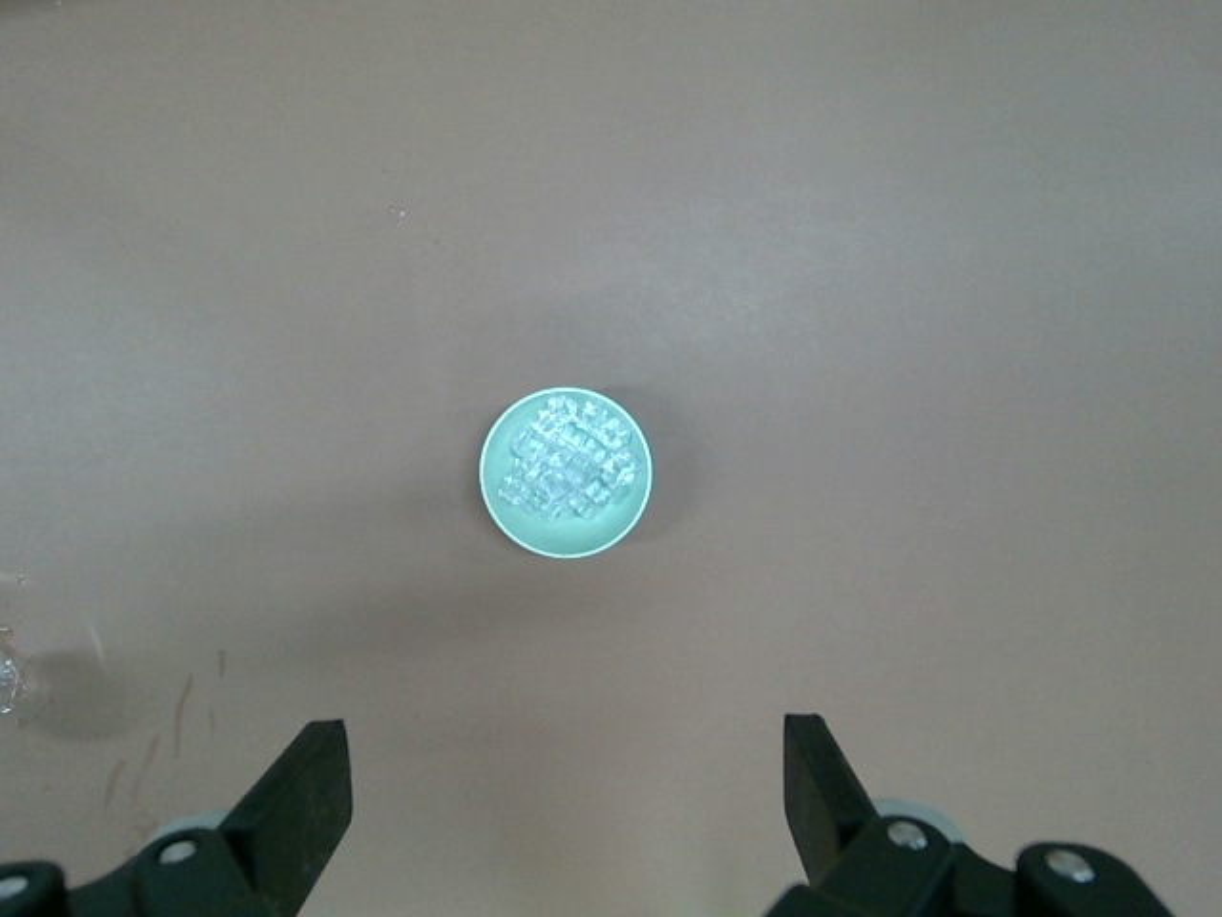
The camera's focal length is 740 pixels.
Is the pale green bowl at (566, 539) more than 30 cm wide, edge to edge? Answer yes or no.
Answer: no
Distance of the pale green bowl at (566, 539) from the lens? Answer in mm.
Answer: 598 mm
